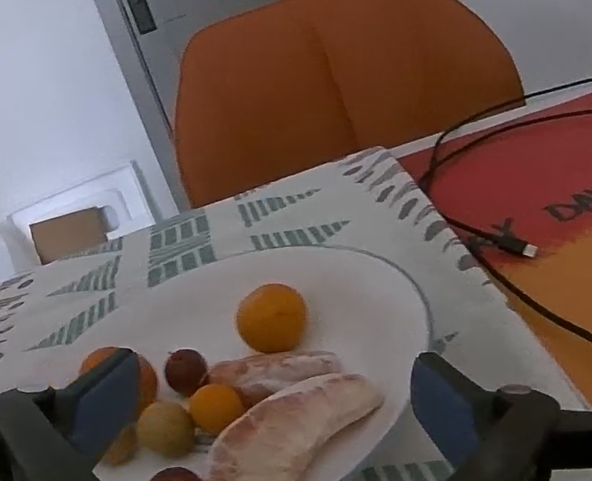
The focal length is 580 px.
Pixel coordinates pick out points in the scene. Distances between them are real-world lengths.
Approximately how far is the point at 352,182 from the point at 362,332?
0.234m

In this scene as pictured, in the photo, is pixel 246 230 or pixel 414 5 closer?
pixel 246 230

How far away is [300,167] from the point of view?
2.521ft

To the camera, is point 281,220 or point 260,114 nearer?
point 281,220

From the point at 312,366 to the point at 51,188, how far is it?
1659 millimetres

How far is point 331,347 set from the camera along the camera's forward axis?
286 mm

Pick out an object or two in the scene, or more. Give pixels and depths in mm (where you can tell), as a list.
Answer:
- black cable [566,322]
- orange chair [345,83]: 793 mm
- small yellow-green fruit [165,428]: 249 mm
- white plate [380,288]: 281 mm

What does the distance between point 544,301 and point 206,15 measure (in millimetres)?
1523

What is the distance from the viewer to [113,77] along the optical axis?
1.616 meters

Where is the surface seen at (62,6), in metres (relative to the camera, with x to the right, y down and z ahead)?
(-0.685, -0.689, 1.507)

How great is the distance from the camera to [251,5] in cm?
159.6

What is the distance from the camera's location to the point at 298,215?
1.519 ft

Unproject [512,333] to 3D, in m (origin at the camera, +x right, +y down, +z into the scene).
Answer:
(0.098, 0.042, 0.247)

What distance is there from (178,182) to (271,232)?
4.484 ft

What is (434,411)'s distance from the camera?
115 mm

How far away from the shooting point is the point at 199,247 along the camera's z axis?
463 mm

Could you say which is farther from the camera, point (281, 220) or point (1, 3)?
point (1, 3)

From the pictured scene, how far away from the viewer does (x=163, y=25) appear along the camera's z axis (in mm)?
1576
